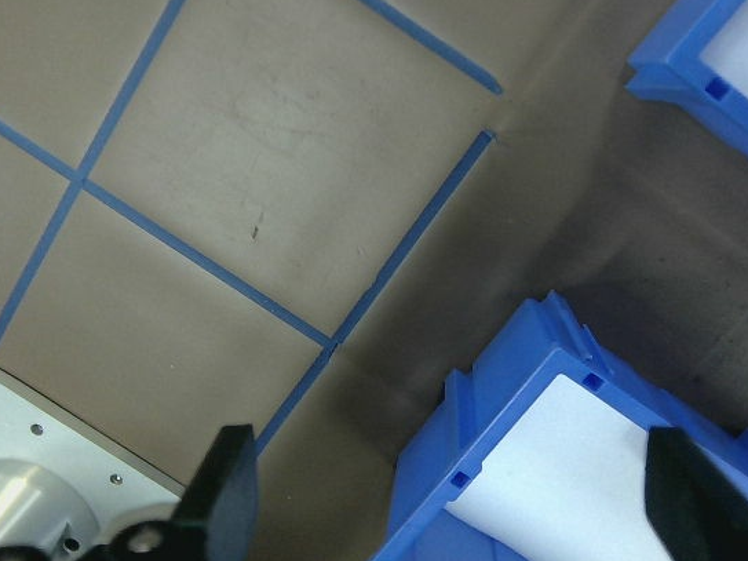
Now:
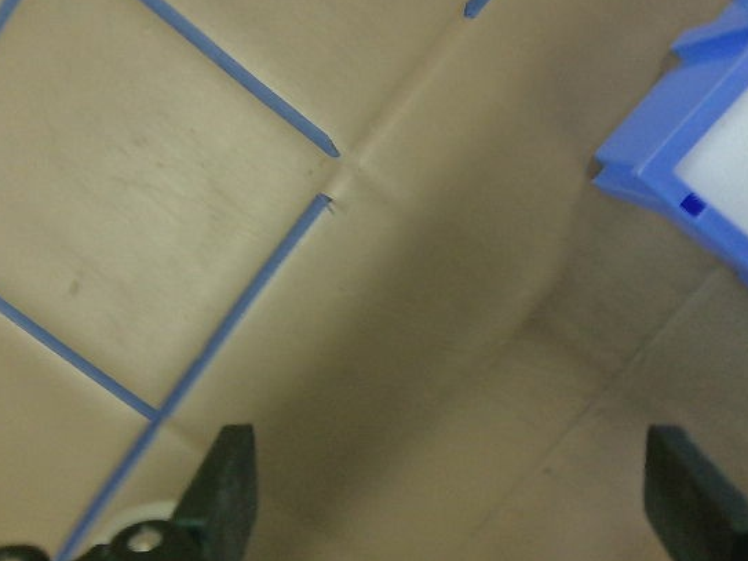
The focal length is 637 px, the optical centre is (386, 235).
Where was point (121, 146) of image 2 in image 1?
[300, 103]
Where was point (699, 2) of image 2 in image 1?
out of view
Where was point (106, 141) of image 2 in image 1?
[286, 100]
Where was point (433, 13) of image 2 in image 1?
out of view
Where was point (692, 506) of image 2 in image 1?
on the gripper
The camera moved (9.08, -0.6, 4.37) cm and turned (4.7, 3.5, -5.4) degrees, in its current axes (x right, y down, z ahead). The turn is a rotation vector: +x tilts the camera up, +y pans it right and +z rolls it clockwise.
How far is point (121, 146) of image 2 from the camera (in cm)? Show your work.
In image 1: (300, 103)
Lens distortion: small
Without the rotation = (300, 103) rotated by (-4.7, -3.5, 5.4) degrees = (272, 146)
Shift in x = 272 - 121 = 151 px
Pixels from centre = 272 - 386 = -114 px
Depth = (focal length × move right - pixels from centre × move ahead) / shift = (637 × 9.08 - (-114) × 4.37) / 151 = (5783.96 - (-498.18)) / 151 = 6282.14 / 151 = 41.6 cm
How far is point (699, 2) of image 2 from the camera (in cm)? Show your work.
In image 1: out of view, so can't triangulate
Estimated depth ≈ 39.2 cm
